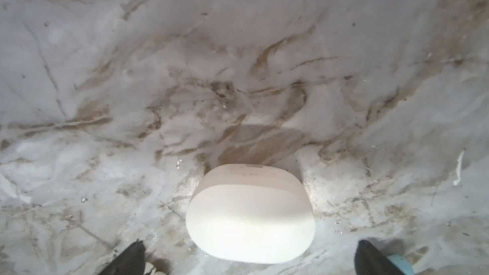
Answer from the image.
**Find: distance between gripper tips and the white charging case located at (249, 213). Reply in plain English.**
Distance from the fingertips to the white charging case located at (249, 213): 0.6 inches.

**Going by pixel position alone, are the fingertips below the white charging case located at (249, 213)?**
Yes.

